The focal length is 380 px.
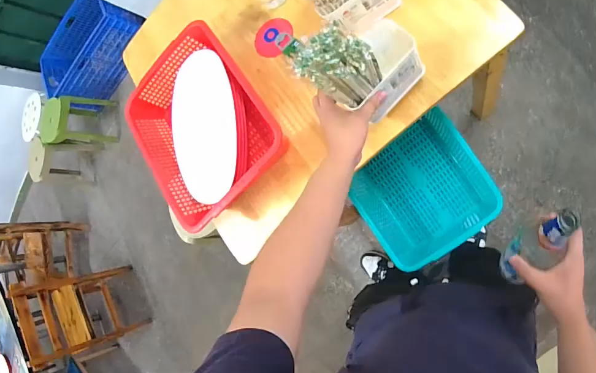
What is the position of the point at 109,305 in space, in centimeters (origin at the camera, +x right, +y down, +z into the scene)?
(-112.1, 65.0, 193.7)

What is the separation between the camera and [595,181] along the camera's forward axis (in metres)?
1.14

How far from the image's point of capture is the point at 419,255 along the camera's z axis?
0.85 m

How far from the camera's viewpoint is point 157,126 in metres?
0.85

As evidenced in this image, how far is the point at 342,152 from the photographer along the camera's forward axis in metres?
0.53

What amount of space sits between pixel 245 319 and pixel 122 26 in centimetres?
204.6

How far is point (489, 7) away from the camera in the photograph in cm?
61.8

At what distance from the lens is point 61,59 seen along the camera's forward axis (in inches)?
75.54

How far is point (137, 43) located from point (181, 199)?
555 mm

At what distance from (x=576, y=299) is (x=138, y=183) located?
2086 millimetres

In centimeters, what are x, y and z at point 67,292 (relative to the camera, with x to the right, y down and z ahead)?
(-127.0, 52.6, 172.0)

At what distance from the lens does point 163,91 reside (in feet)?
2.82

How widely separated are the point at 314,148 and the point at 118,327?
1.96 metres

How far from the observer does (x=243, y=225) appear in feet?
2.65

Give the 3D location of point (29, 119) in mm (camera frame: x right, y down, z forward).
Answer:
(-1718, -452, 1933)

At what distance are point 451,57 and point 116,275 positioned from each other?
2163 mm

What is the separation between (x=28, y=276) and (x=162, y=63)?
1.98 meters

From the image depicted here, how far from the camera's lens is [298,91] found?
30.98 inches
